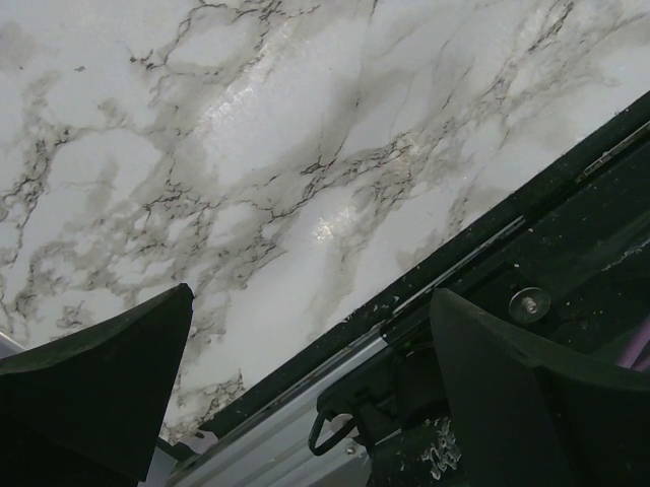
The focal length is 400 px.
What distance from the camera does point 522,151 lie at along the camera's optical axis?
251 millimetres

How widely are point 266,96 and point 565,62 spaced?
17.6 cm

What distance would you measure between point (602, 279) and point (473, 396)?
0.24 meters

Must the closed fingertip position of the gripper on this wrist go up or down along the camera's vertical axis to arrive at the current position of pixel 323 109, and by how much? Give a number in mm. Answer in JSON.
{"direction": "up", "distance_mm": 104}

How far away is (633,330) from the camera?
304mm

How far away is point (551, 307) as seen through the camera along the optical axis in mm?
296

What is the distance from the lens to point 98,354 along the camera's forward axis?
0.09m

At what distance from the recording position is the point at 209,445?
380 mm

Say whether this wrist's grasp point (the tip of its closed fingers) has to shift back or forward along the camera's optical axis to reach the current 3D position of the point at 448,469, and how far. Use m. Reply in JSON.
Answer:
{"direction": "forward", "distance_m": 0.046}

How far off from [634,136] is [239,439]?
0.40 m

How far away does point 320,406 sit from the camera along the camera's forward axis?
13.36 inches

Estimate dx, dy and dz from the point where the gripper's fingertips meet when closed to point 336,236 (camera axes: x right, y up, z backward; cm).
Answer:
(1.3, 2.7, -12.9)

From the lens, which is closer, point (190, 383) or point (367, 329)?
point (367, 329)

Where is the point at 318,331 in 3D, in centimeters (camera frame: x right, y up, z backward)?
(-0.7, -6.5, -31.3)

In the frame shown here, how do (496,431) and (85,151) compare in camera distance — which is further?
(85,151)

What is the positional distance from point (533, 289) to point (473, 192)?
8.8cm

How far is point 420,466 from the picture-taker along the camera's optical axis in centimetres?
20.2

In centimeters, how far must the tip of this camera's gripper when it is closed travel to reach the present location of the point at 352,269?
14.2

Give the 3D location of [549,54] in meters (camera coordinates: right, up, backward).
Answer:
(0.128, 0.112, -0.227)

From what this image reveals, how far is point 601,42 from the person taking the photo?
22.4 centimetres

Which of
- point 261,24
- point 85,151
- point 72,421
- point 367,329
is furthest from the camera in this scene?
point 367,329

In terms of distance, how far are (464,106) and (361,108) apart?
63 mm

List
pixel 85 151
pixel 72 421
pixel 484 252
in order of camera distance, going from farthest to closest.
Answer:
pixel 484 252, pixel 85 151, pixel 72 421

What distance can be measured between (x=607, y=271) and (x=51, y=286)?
41.2 centimetres

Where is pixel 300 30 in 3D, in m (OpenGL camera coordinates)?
(-0.016, 0.124, -0.224)

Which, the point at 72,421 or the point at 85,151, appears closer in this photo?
the point at 72,421

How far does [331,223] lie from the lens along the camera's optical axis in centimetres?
27.4
